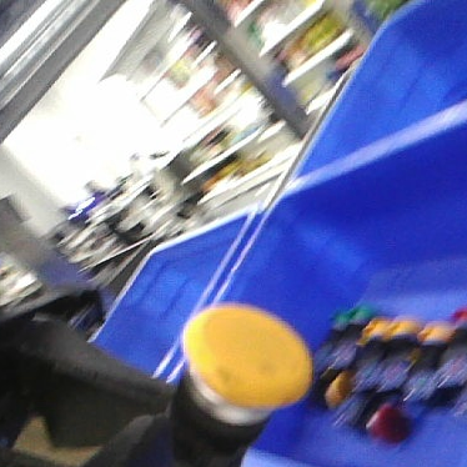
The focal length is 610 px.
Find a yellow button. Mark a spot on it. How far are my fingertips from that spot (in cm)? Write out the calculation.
Where the fingertips would meet: at (323, 452), depth: about 11.7 cm
Yellow button: at (245, 352), depth: about 16.5 cm
Ahead = object depth - fingertip depth = 16.5 - 11.7 = 4.8 cm
Right of the fingertips: about -2.1 cm
Down from the fingertips: about -1.4 cm
Distance = sqrt(ahead^2 + right^2 + down^2) = sqrt(4.8^2 + (-2.1)^2 + (-1.4)^2) = 5.4 cm
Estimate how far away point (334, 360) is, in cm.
67.2
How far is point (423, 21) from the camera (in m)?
0.792
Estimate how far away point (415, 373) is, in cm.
56.0
